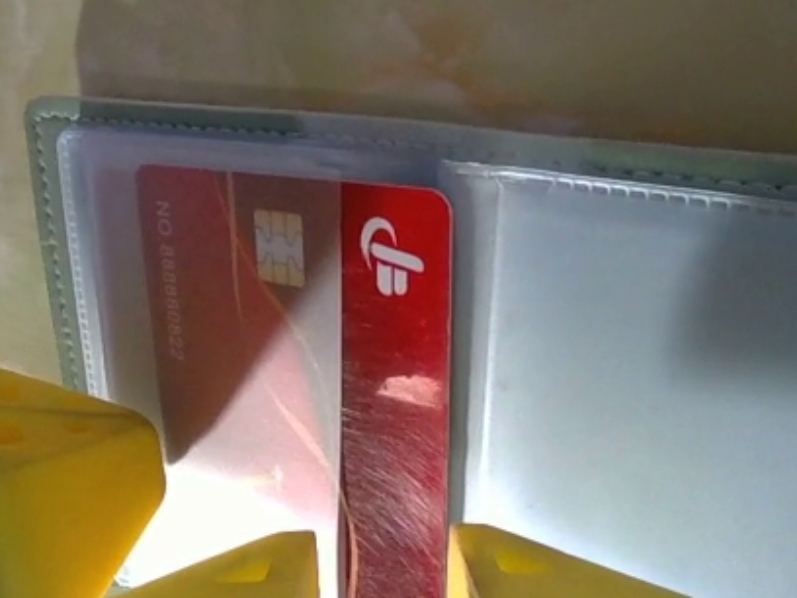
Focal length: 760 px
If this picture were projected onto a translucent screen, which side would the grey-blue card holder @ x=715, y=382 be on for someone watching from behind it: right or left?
left

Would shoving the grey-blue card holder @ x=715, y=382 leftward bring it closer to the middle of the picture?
yes

